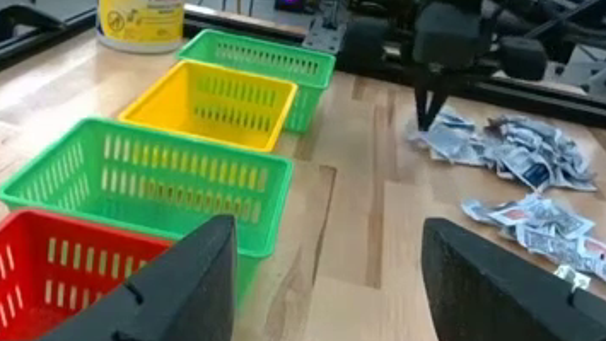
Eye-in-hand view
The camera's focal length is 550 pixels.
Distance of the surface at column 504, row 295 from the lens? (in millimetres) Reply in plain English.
The surface at column 504, row 295 is at a depth of 76 millimetres.
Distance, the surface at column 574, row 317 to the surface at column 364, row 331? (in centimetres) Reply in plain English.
The Euclidean distance from the surface at column 574, row 317 to the surface at column 364, row 331 measures 23.6 centimetres.
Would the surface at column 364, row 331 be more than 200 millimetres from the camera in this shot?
Yes.
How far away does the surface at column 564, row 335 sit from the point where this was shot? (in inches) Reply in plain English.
The camera sees the surface at column 564, row 335 at a depth of 2.6 inches.
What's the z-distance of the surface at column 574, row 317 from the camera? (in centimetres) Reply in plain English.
The z-distance from the camera to the surface at column 574, row 317 is 6.8 centimetres.
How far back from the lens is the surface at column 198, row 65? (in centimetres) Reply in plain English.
The range from the camera to the surface at column 198, row 65 is 48.2 centimetres.
